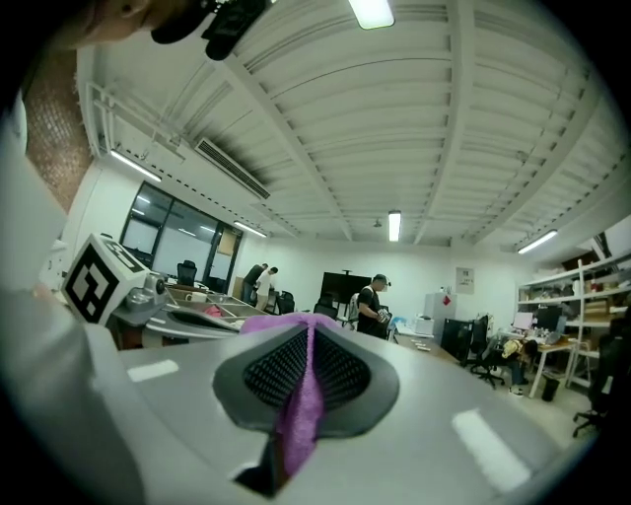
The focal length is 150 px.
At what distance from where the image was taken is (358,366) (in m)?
0.06

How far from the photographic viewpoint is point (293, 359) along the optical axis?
8.3cm

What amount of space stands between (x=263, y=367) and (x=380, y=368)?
56 millimetres

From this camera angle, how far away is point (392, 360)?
58 millimetres

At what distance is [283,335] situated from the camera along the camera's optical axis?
0.278 ft

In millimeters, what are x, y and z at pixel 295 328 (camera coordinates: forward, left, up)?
(97, 15, -62)

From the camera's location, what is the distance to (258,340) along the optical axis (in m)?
0.07

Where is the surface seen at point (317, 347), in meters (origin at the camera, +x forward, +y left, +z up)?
(0.099, -0.001, -0.080)

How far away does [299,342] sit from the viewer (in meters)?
0.09

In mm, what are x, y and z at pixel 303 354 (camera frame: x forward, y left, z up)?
(95, 10, -84)

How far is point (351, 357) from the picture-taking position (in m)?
0.07

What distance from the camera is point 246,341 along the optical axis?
0.07 m

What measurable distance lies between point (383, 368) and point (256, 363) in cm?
5.9

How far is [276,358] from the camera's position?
6.8 cm
